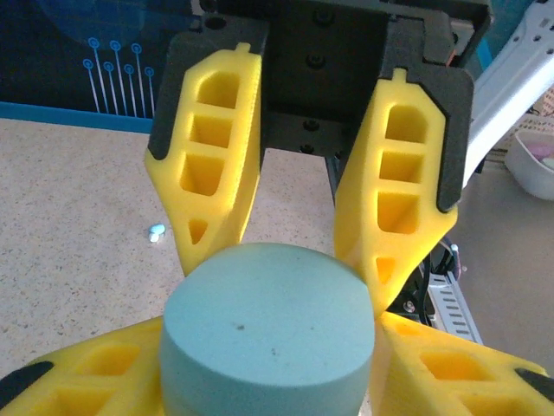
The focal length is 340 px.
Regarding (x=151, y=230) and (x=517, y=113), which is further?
(x=151, y=230)

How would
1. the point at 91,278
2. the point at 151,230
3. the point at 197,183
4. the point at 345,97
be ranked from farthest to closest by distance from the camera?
the point at 151,230, the point at 91,278, the point at 345,97, the point at 197,183

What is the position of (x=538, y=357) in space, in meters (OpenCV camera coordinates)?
(0.318, 0.182, 0.405)

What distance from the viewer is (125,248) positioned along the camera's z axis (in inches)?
16.94

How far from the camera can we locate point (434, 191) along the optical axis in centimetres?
8.3

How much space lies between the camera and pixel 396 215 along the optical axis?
9.0cm

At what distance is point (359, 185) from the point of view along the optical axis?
86mm

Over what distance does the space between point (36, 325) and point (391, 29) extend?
0.413 metres

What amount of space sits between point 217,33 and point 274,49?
2.3 cm

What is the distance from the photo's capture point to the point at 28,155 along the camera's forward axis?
536 mm

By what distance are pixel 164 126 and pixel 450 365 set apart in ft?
0.278

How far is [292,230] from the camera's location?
0.492 meters

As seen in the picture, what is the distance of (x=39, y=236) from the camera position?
1.397 ft

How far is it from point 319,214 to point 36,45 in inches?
22.64

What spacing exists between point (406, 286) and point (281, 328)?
399 mm

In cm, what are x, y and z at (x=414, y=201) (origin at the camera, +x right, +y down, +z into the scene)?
(3.5, -0.2, 8.5)

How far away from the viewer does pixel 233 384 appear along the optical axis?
51 millimetres

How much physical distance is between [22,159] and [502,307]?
2.443 ft

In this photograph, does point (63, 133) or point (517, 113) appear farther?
point (63, 133)

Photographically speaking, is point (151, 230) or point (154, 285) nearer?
point (154, 285)

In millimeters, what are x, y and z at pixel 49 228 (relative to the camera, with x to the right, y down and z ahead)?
(-297, 27, 436)

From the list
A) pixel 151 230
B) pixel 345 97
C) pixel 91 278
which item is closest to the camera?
pixel 345 97

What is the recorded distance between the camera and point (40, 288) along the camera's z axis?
0.374 m
